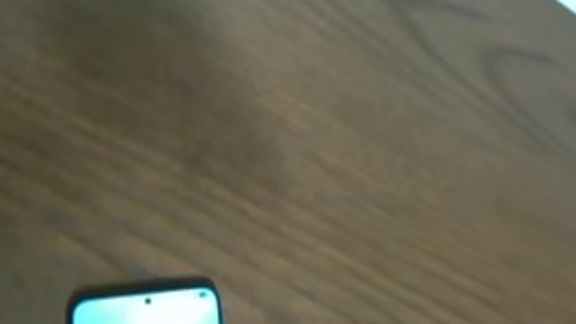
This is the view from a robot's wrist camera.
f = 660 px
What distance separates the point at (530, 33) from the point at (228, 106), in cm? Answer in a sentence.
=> Going straight from the point at (530, 33) to the point at (228, 106) covers 29.5 cm.
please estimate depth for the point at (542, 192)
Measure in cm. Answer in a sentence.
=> In camera coordinates, the point at (542, 192) has a depth of 50.4 cm.
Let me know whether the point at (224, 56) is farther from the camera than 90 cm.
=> Nope
